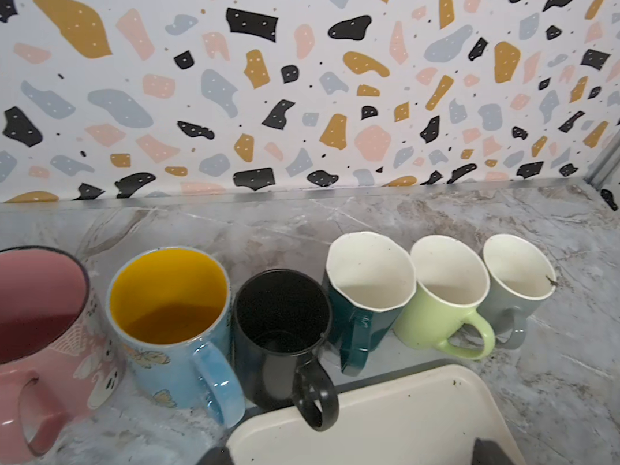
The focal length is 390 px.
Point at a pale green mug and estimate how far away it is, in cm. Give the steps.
Position in the image: (452, 278)
Edges: (440, 351), (463, 243)
Size in the image = √((463 − 440)² + (351 − 243)²) = 110 px
Real size ≈ 11.1 cm
Distance from the camera = focal length × real size / size in the image = 390 × 11.1 / 110 = 39.4 cm
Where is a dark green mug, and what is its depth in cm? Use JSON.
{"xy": [368, 268], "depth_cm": 38.3}
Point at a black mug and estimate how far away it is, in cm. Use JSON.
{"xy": [279, 309], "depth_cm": 37.2}
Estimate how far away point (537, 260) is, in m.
0.43
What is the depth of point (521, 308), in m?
0.39
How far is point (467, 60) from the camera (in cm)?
52.1
